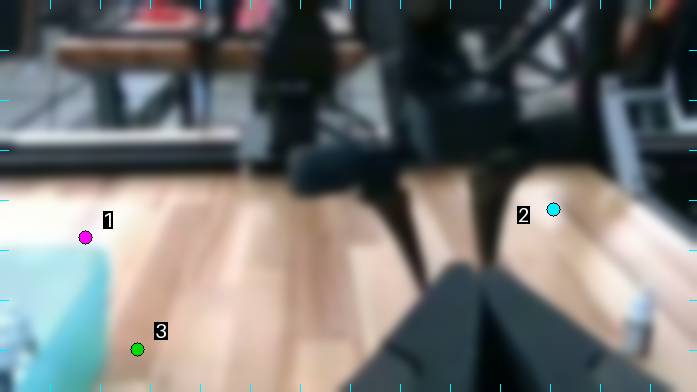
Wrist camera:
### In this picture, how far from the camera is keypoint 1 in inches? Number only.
24.2

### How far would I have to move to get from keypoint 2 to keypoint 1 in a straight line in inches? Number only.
17.7

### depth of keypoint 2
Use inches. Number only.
25.7

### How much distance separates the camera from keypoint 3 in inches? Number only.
17.5

